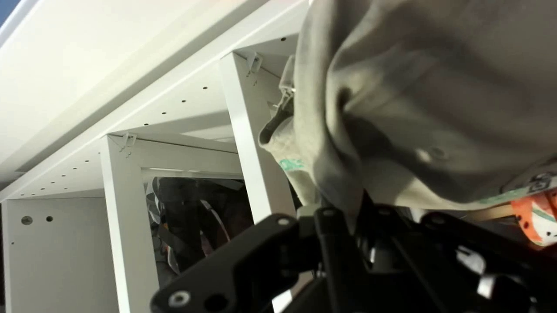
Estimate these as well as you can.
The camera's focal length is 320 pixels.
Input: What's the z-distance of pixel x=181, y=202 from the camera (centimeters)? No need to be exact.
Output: It's 45 cm away.
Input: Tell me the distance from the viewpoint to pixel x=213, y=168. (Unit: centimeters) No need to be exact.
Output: I'd estimate 49 cm.
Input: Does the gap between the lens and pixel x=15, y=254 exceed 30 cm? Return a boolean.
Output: True
